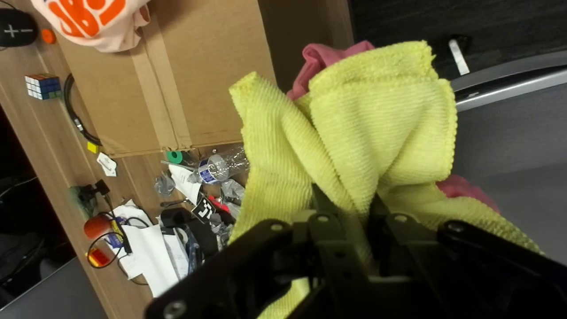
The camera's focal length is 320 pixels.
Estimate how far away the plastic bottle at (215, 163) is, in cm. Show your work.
Real size: about 6.6 cm
Edges: (212, 155), (222, 180)
Apparent size = sqrt((222 - 212)^2 + (180 - 155)^2) = 27 px
Distance from the camera = focal length * real size / apparent size = 320 * 6.6 / 27 = 78.2 cm
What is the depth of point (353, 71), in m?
0.140
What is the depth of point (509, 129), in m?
0.243
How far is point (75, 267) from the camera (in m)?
1.531
